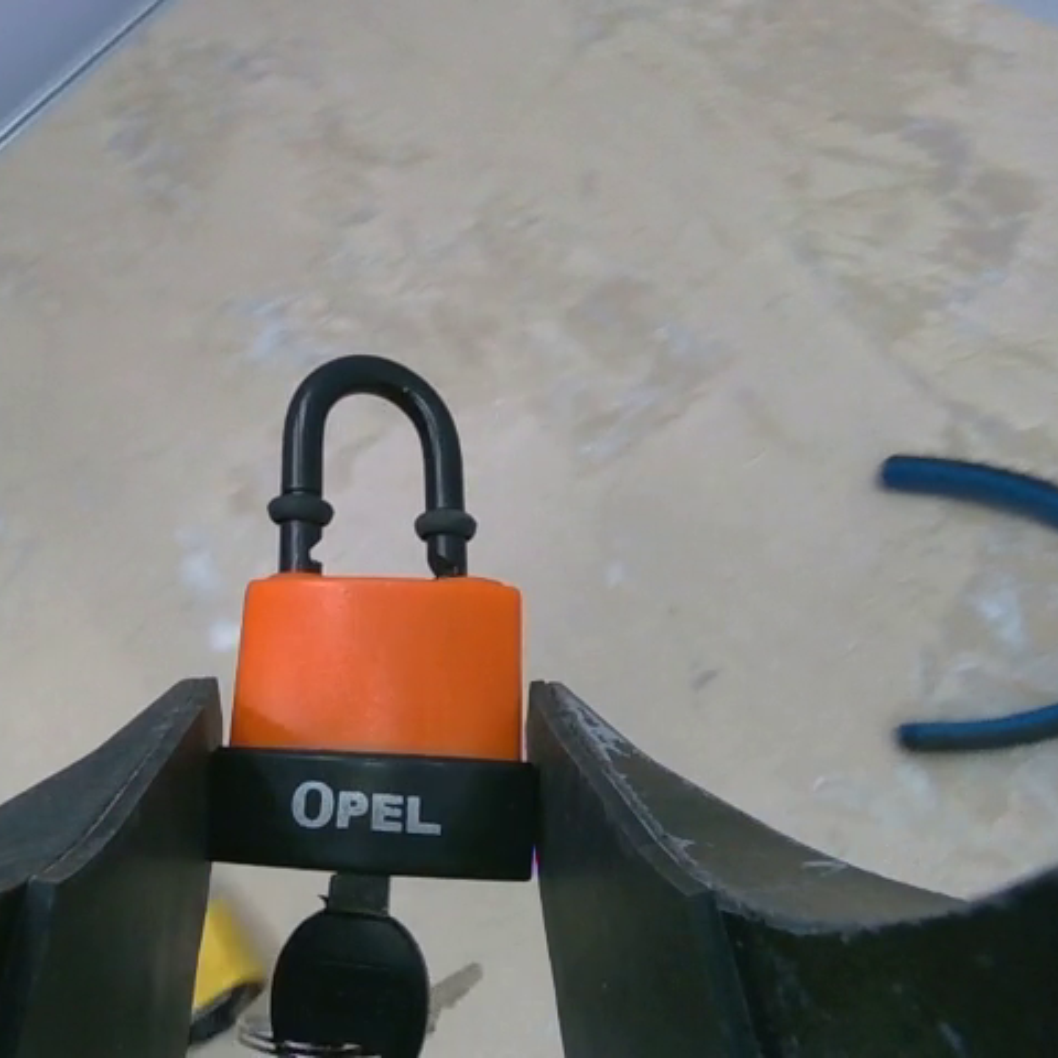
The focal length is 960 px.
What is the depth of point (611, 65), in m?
0.471
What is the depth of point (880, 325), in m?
0.394
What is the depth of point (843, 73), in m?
0.441
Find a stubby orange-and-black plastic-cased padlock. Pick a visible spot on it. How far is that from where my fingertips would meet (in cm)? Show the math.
Where the fingertips would meet: at (377, 712), depth ≈ 14.8 cm
Stubby orange-and-black plastic-cased padlock: at (369, 772), depth ≈ 12.9 cm
Forward = object depth - fingertip depth = 12.9 - 14.8 = -1.9 cm
Right of the fingertips ≈ -0.1 cm
Down from the fingertips ≈ 0.5 cm
Total distance = sqrt(forward^2 + right^2 + down^2) = sqrt((-1.9)^2 + (-0.1)^2 + 0.5^2) = 2.0 cm
